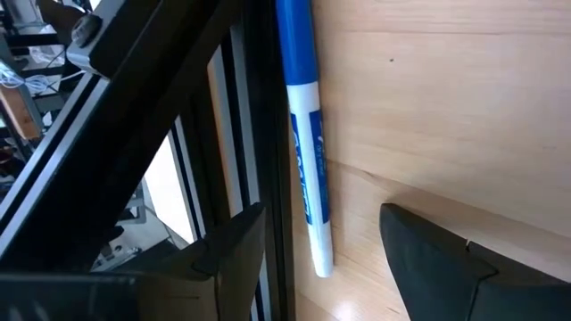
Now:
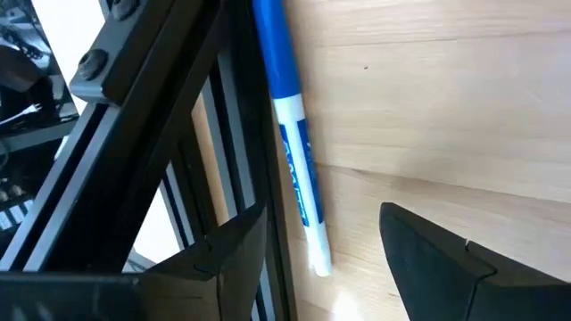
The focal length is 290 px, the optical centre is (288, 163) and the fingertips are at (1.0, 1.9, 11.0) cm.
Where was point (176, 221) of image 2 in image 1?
[190, 209]
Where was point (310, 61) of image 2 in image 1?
[330, 47]
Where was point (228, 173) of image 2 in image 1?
[236, 159]
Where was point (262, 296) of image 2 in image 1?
[261, 293]
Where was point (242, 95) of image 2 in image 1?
[255, 76]
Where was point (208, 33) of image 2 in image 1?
[218, 4]
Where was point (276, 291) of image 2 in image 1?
[274, 287]
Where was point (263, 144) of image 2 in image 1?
[274, 131]
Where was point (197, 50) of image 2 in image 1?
[205, 22]
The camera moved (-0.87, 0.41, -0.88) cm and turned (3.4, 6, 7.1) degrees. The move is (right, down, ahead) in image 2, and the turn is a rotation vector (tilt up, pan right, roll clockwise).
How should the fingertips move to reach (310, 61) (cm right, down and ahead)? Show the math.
Same point in image 1: (330, 47)
Lens distortion: small
Corrected for the turn = (330, 47) rotated by (-3.4, -6, -7.1) degrees = (286, 65)
Parallax in x = 286 - 310 = -24 px
Pixels from centre = 286 - 288 = -2 px
Depth = (focal length * move right - pixels from centre * move ahead) / parallax = (290 * (-0.87) - (-2) * (-0.88)) / (-24) = (-252.3 - 1.76) / (-24) = -254.06 / (-24) = 10.6 cm
Right of the camera = (x - centre x) * depth / focal length = (310 - 288) * 10.6 / 290 = 0.8 cm
Down from the camera = (y - centre y) * depth / focal length = (61 - 163) * 10.6 / 290 = -3.7 cm
From the fingertips = (right, down, depth) - fingertips = (0.8, -3.7, 10.6) - (1.0, 1.9, 11.0) = (-0.2, -5.6, -0.4) cm
Would closing now pinch that exact spot? no
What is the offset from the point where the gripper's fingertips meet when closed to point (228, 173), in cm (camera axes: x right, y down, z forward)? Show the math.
Same point in image 1: (236, 159)
Lens distortion: small
Corrected for the turn = (236, 159) rotated by (-3.4, -6, -7.1) degrees = (205, 185)
Parallax in x = 205 - 228 = -23 px
Pixels from centre = 205 - 288 = -83 px
Depth = (focal length * move right - pixels from centre * move ahead) / parallax = (290 * (-0.87) - (-83) * (-0.88)) / (-23) = (-252.3 - 73.04) / (-23) = -325.34 / (-23) = 14.1 cm
Right of the camera = (x - centre x) * depth / focal length = (228 - 288) * 14.1 / 290 = -2.9 cm
Down from the camera = (y - centre y) * depth / focal length = (173 - 163) * 14.1 / 290 = 0.5 cm
From the fingertips = (right, down, depth) - fingertips = (-2.9, 0.5, 14.1) - (1.0, 1.9, 11.0) = (-3.9, -1.4, 3.1) cm
Would closing now pinch that exact spot? no
